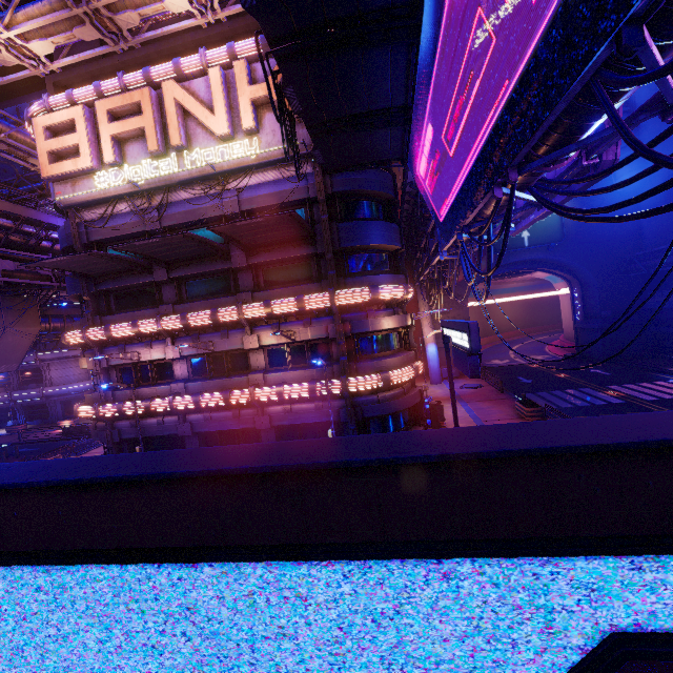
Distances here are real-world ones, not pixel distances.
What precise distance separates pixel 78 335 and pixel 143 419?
20.7 feet

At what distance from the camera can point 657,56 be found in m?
4.37

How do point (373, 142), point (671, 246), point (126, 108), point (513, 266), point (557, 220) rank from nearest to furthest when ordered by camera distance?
point (671, 246)
point (373, 142)
point (126, 108)
point (557, 220)
point (513, 266)

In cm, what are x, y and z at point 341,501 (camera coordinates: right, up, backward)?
(1, -52, -107)

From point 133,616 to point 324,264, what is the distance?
1833cm

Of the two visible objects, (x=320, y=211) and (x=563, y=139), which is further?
(x=320, y=211)

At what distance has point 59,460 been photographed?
4.96 ft

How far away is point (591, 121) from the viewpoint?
6.44m

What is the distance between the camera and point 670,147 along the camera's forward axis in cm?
3209

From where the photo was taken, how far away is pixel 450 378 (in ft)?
47.0

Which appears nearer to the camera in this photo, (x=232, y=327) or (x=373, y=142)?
(x=373, y=142)

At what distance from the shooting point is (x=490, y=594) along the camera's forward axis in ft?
3.46

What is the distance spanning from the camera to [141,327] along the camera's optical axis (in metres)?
19.5

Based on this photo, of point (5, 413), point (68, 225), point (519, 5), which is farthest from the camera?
point (5, 413)

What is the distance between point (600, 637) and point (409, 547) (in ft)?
2.01

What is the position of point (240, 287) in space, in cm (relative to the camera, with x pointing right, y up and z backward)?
(-565, 287, -1975)

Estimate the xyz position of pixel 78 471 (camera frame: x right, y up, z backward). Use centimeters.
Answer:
(-101, -53, -132)

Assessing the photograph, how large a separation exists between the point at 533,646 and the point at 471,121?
995cm

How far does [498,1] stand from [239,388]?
60.8 ft

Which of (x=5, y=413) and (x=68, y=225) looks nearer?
(x=68, y=225)

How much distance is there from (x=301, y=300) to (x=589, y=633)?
1725 cm

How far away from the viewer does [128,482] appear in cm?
119

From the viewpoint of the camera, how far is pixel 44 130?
61.8 feet
